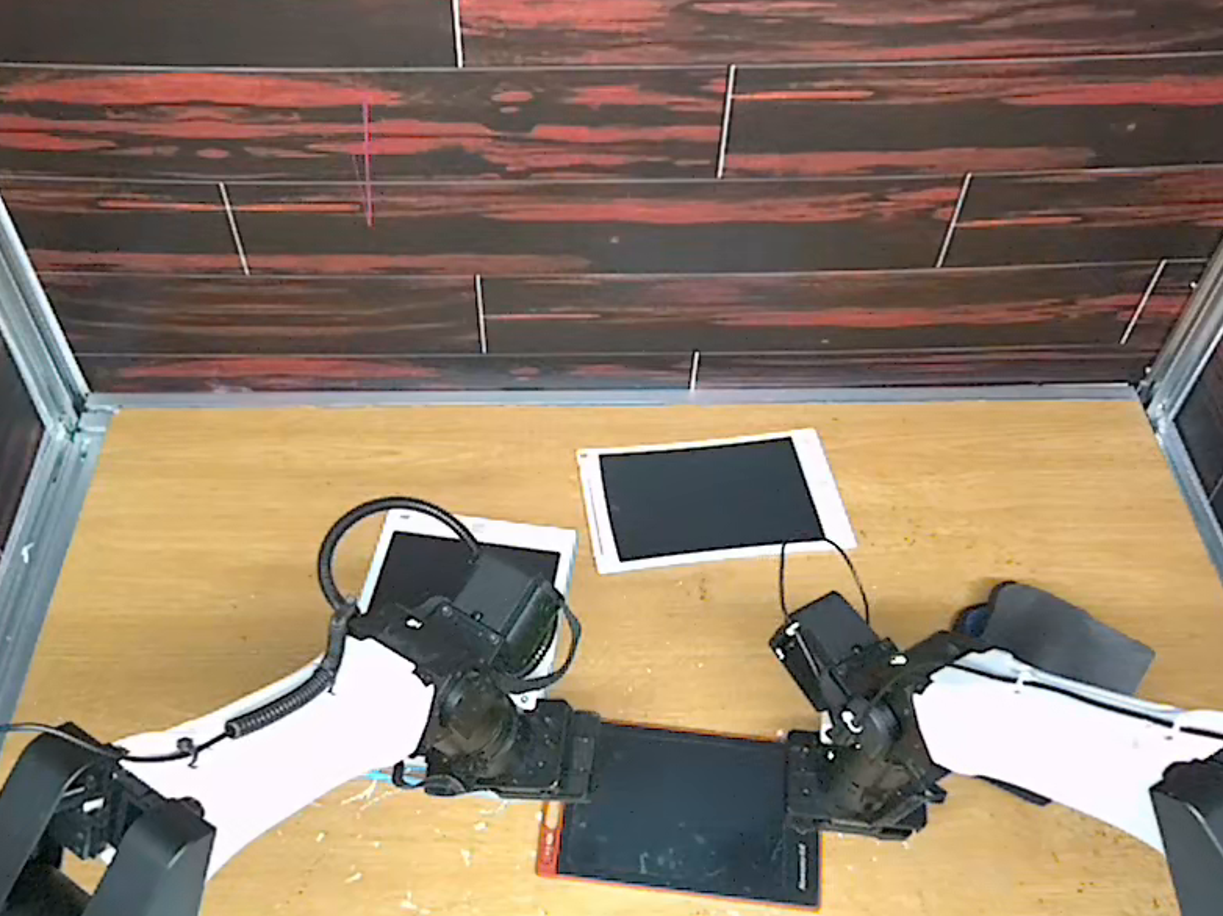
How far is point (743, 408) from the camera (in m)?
1.231
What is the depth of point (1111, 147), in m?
1.021
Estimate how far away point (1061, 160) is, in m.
1.029
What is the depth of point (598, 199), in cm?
105.7
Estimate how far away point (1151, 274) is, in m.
1.142
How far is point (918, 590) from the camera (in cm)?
107.9
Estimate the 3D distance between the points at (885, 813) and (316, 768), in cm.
45.3
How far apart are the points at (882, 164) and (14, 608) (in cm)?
91.1
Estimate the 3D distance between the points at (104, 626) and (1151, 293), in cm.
107.0
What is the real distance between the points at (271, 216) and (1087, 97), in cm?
72.7
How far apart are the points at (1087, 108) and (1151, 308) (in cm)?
28.2
